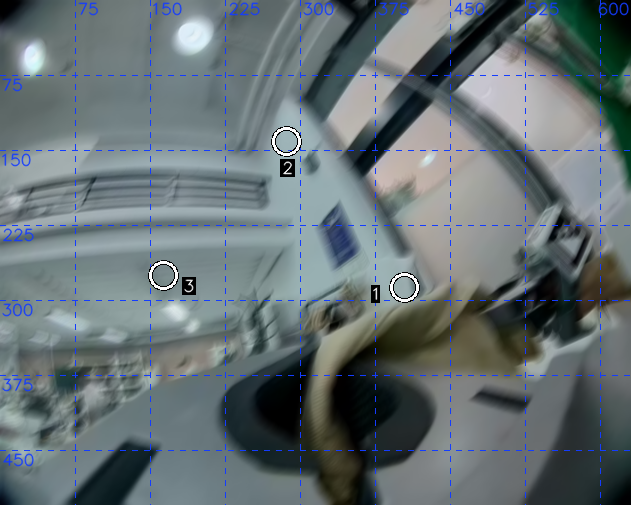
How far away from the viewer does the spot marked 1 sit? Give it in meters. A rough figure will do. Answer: 0.8 m.
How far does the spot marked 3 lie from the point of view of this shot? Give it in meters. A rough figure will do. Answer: 2.2 m.
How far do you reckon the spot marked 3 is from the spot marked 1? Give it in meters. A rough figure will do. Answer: 3.2 m.
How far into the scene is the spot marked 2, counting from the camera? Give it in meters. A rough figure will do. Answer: 2.2 m.
